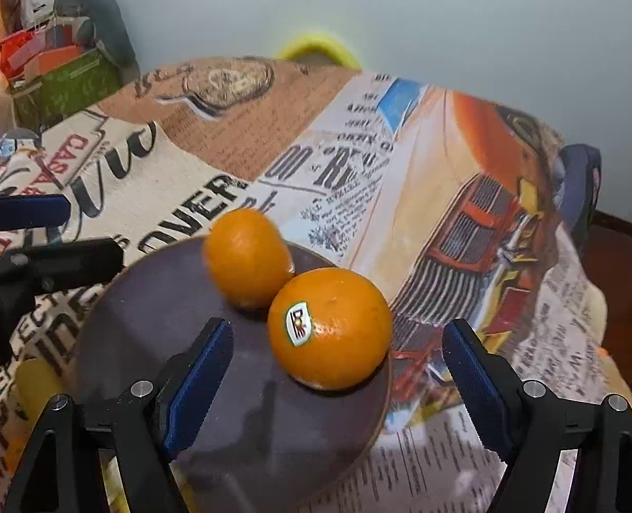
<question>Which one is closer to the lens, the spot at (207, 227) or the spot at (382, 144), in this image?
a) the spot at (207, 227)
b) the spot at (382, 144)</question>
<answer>a</answer>
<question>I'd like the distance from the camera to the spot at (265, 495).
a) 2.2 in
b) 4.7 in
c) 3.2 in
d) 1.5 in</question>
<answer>b</answer>
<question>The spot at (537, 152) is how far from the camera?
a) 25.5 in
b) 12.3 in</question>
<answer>b</answer>
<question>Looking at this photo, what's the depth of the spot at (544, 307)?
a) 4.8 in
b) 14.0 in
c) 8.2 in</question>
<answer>c</answer>
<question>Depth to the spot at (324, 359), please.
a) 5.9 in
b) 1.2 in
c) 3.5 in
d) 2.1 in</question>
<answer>a</answer>
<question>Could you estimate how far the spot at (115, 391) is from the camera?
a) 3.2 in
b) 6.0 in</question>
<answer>b</answer>
